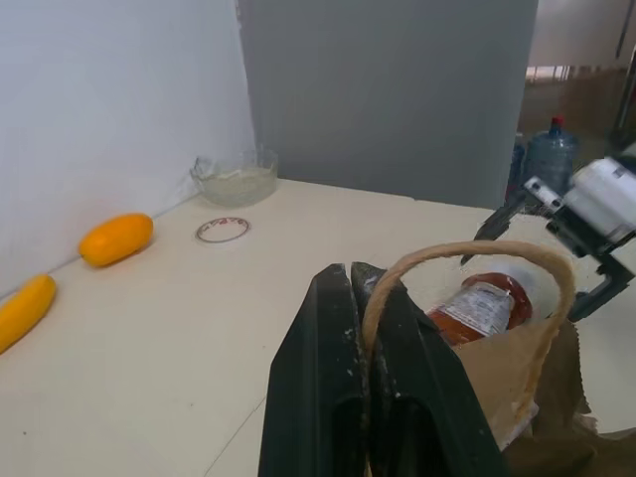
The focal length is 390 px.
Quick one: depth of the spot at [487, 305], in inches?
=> About 12.5 inches.
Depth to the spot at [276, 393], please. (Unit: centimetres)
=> The spot at [276, 393] sits about 6.1 centimetres away.
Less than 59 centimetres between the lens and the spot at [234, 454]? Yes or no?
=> Yes
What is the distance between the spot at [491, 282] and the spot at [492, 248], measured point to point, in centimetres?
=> 30.2 centimetres
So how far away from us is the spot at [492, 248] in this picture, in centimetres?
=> 7.8 centimetres or so.
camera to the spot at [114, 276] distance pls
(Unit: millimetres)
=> About 503 millimetres.
